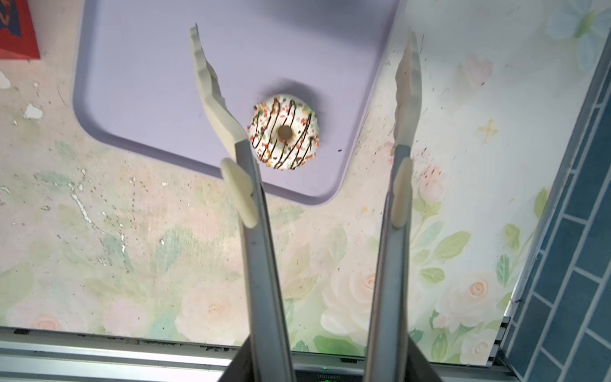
the point at x=173, y=246 camera distance (m): 0.307
the point at x=539, y=21 observed depth (m): 0.280
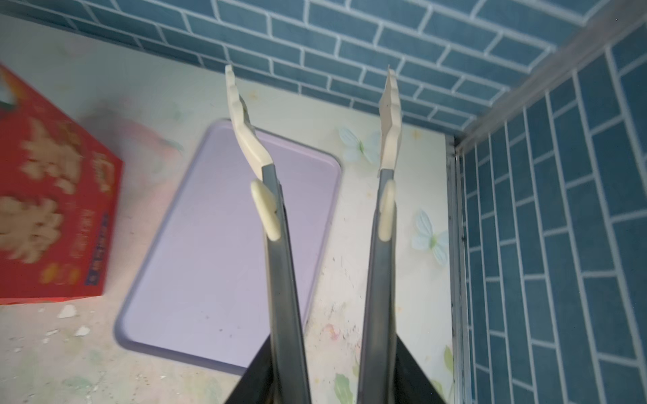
the point at x=414, y=222 camera distance (m): 0.483
the point at x=292, y=268 observed depth (m): 0.084
